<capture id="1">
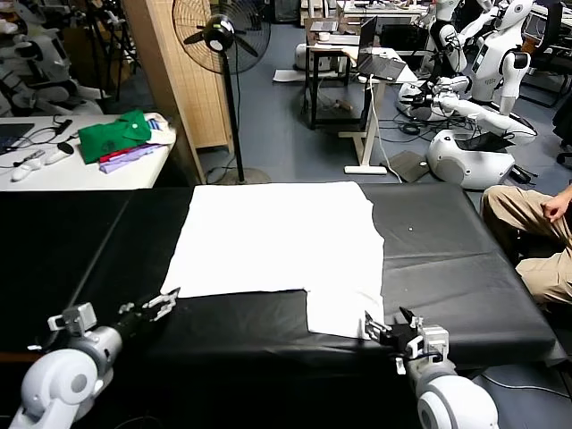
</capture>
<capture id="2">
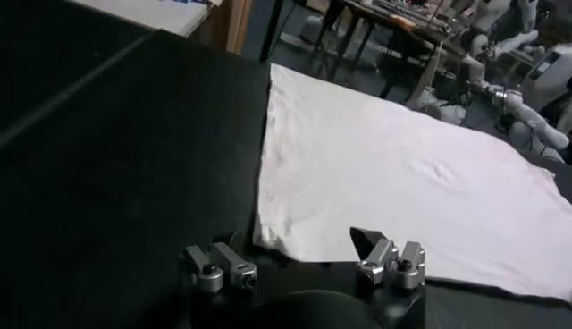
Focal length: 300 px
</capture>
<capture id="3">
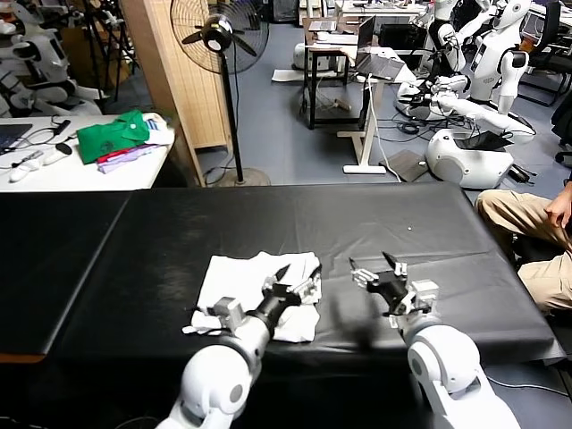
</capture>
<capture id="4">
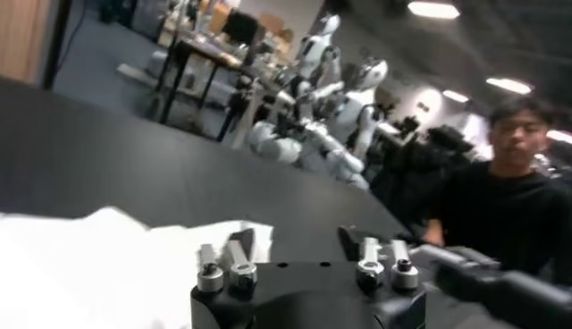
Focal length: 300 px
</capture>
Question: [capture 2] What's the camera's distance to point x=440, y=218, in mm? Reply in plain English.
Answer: Its depth is about 387 millimetres.

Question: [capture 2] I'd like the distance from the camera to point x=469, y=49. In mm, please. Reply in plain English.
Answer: Approximately 2536 millimetres.

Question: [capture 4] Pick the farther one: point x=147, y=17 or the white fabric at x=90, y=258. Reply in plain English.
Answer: Point x=147, y=17 is more distant.

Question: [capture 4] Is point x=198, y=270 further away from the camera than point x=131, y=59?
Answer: no

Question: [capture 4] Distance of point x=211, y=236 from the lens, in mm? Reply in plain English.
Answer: Depth: 375 millimetres.

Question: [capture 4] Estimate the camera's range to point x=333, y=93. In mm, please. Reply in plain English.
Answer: Point x=333, y=93 sits about 2887 millimetres away.

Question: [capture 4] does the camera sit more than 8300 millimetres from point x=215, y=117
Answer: no

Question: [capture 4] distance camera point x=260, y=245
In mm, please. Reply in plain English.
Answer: Depth: 416 millimetres.

